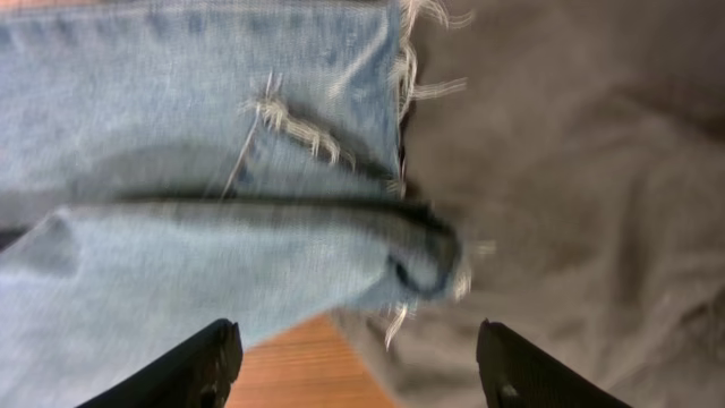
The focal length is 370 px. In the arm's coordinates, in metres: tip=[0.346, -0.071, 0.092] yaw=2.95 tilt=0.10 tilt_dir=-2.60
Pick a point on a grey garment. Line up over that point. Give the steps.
Grey garment: pixel (568, 156)
Where the gripper would land: (348, 230)
Error right in the image ~ 0.090 m
Error up in the image ~ 0.031 m
Image right, in the arm's axes = (cos(yaw), sin(yaw)) = (cos(2.95), sin(2.95)) = (-0.982, 0.190)
Image up, in the arm's axes = (-sin(yaw), cos(yaw)) = (-0.190, -0.982)
Move = error right * image right + error up * image up = 0.090 * (-0.982, 0.190) + 0.031 * (-0.190, -0.982) = (-0.094, -0.013) m
Target = tip + move = (0.346, -0.071) + (-0.094, -0.013) = (0.252, -0.084) m
Length of the move = sqrt((-0.094)**2 + (-0.013)**2) = 0.095 m
Lined up already (within 0.02 m)? 0.095 >= 0.02, so no
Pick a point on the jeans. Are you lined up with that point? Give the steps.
Jeans: pixel (199, 166)
Where the gripper would land: (348, 230)
Error right in the image ~ -0.067 m
Error up in the image ~ 0.022 m
Image right, in the arm's axes = (cos(yaw), sin(yaw)) = (cos(2.95), sin(2.95)) = (-0.982, 0.190)
Image up, in the arm's axes = (-sin(yaw), cos(yaw)) = (-0.190, -0.982)
Move = error right * image right + error up * image up = -0.067 * (-0.982, 0.190) + 0.022 * (-0.190, -0.982) = (0.062, -0.034) m
Target = tip + move = (0.346, -0.071) + (0.062, -0.034) = (0.408, -0.105) m
Length of the move = sqrt(0.062**2 + (-0.034)**2) = 0.071 m
Lined up (within 0.02 m)? 0.071 >= 0.02, so no
